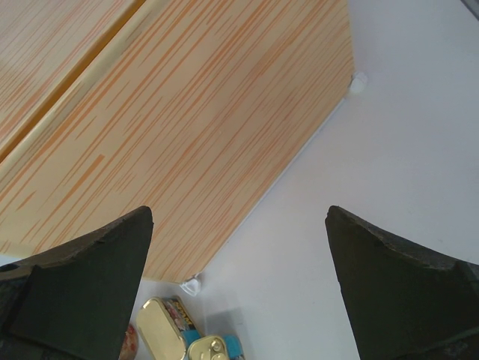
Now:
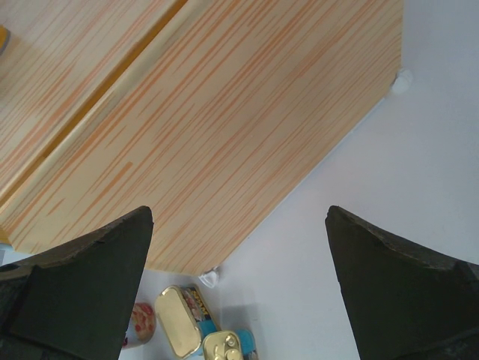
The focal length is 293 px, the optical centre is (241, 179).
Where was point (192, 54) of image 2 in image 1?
[157, 47]
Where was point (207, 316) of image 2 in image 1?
[191, 325]
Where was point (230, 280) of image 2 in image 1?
[213, 286]
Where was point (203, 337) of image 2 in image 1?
[187, 346]
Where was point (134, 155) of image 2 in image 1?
[105, 147]
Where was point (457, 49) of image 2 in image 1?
[402, 52]
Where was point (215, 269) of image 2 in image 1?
[196, 277]
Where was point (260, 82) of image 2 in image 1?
[224, 78]
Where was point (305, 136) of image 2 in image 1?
[274, 134]
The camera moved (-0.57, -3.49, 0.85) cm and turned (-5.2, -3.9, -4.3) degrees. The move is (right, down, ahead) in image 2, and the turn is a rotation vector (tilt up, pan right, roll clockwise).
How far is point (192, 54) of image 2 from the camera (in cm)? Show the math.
Same point in image 1: (157, 47)
Lens distortion: small
With the camera's turn undone = (157, 47) rotated by (5.2, 3.9, 4.3) degrees = (186, 11)
Disparity in y = 11 - 54 = -43 px
Pixels from centre = 11 - 179 = -168 px
Depth = (focal length * move down - pixels from centre * move ahead) / disparity = (293 * (-3.49) - (-168) * 0.85) / (-43) = (-1022.57 - (-142.8)) / (-43) = -879.77 / (-43) = 20.5 cm
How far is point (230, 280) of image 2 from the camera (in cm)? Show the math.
Same point in image 1: (213, 286)
Lens distortion: small
With the camera's turn undone = (213, 286) rotated by (5.2, 3.9, 4.3) degrees = (227, 255)
Disparity in y = 255 - 280 = -25 px
Pixels from centre = 255 - 179 = 76 px
Depth = (focal length * move down - pixels from centre * move ahead) / disparity = (293 * (-3.49) - 76 * 0.85) / (-25) = (-1022.57 - 64.6) / (-25) = -1087.17 / (-25) = 43.5 cm
